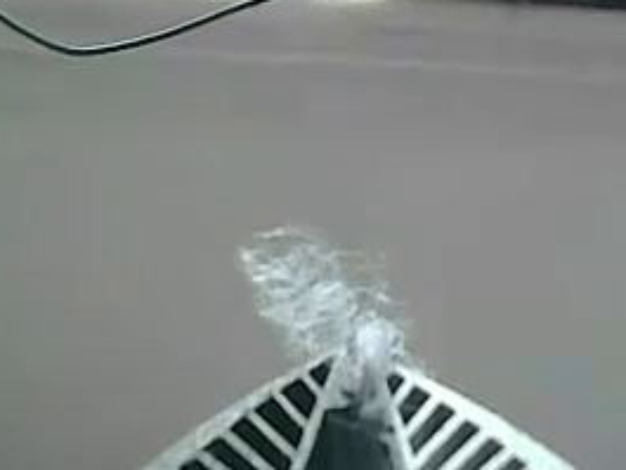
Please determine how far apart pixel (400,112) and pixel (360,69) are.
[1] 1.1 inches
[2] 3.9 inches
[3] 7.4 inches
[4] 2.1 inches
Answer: 1
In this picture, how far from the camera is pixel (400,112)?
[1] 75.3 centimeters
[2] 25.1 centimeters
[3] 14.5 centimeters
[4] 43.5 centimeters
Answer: 4
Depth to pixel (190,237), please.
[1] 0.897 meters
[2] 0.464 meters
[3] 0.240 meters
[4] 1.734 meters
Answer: 2
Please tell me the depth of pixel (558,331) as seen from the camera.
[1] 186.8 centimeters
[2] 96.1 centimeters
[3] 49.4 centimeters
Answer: 3
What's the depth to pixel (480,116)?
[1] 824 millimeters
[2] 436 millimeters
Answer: 2
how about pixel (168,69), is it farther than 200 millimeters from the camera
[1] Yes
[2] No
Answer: 1
